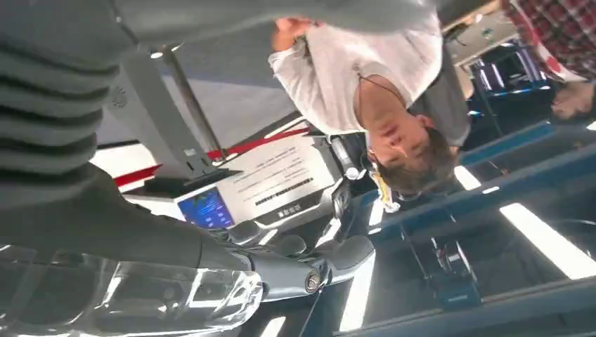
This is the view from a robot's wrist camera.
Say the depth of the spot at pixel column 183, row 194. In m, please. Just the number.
1.293

